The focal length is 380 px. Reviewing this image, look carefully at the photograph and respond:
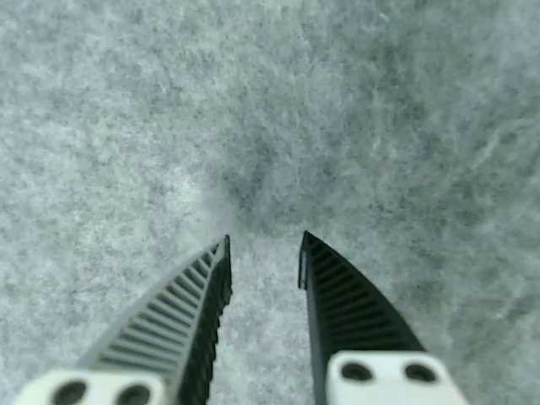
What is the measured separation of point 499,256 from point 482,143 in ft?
0.132

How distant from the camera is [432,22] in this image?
4.23 inches

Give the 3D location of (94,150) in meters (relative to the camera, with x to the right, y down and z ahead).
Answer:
(-0.049, -0.014, 0.112)

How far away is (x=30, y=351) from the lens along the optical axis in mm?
135

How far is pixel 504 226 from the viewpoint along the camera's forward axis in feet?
0.414

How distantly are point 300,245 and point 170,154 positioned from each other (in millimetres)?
50

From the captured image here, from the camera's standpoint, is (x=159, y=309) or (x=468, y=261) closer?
(x=159, y=309)

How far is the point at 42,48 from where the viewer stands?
0.339ft

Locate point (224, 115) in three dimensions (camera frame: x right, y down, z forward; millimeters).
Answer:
(-11, -24, 112)

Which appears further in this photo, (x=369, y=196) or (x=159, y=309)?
(x=369, y=196)

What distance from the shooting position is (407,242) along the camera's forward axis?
12.6 cm

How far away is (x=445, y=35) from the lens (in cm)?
10.8

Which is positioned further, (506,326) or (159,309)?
(506,326)

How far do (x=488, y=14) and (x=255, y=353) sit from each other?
129mm

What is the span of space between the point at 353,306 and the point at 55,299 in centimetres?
9.8

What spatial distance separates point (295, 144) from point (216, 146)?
2.4 centimetres

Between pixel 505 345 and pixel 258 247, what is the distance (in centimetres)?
9.7

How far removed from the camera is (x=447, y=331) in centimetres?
13.7

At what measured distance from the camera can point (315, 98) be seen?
11.2cm

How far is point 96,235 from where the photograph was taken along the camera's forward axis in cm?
12.1

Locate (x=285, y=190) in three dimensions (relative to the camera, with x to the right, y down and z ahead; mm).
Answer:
(8, -2, 120)
